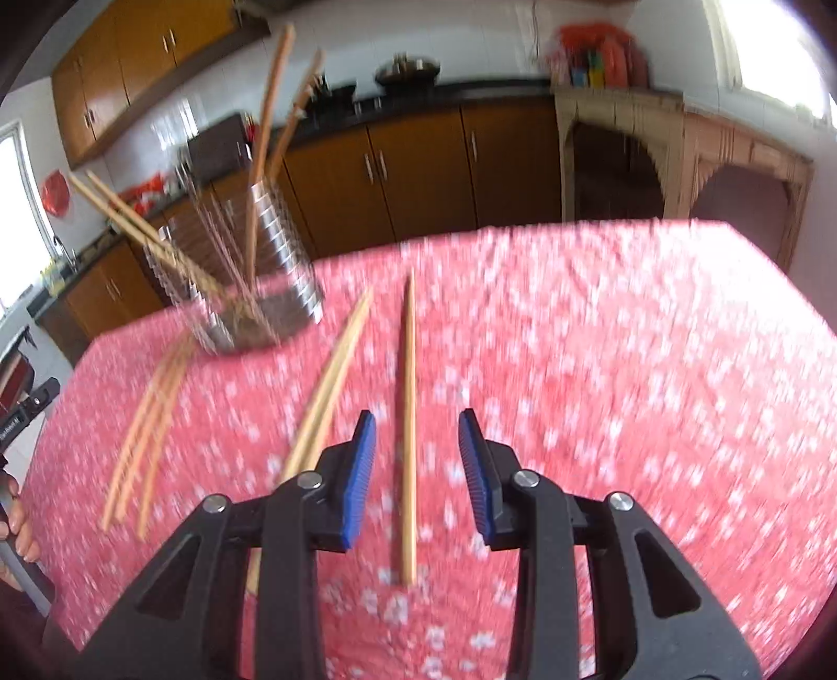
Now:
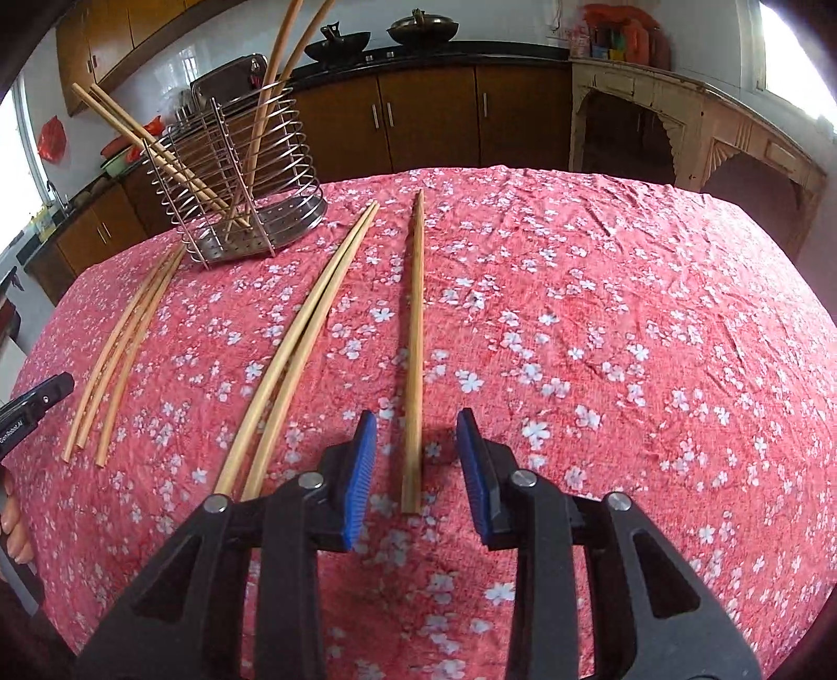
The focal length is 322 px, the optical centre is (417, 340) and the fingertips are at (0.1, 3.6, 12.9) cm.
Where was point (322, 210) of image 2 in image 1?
[320, 296]
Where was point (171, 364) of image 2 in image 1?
[198, 452]
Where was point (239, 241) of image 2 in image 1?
[245, 330]
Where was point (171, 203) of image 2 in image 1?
[176, 296]
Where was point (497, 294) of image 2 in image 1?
[481, 382]
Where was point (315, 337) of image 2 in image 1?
[324, 434]
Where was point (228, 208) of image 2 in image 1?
[232, 297]
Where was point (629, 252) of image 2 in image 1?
[611, 316]
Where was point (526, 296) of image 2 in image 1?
[508, 382]
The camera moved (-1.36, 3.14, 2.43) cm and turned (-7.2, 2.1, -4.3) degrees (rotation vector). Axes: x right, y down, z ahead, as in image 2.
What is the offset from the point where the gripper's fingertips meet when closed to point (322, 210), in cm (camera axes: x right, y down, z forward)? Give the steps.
Match in image 1: (320, 296)
Lens distortion: too large to triangulate
Depth ~ 24.9 cm
Right of the camera ~ -8.0 cm
Down from the camera ~ -11.1 cm
From the fingertips = (right, down, depth) - fingertips = (-8.0, -11.1, 24.9) - (0.1, 3.6, 12.9) = (-8.1, -14.7, 12.0) cm
Between the fingers? no
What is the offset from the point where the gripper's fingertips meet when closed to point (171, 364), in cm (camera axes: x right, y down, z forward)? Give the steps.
Match in image 1: (198, 452)
Lens distortion: too large to triangulate
Depth ~ 17.1 cm
Right of the camera ~ -16.7 cm
Down from the camera ~ 1.6 cm
From the fingertips = (right, down, depth) - fingertips = (-16.7, 1.6, 17.1) - (0.1, 3.6, 12.9) = (-16.8, -2.0, 4.2) cm
Between the fingers? no
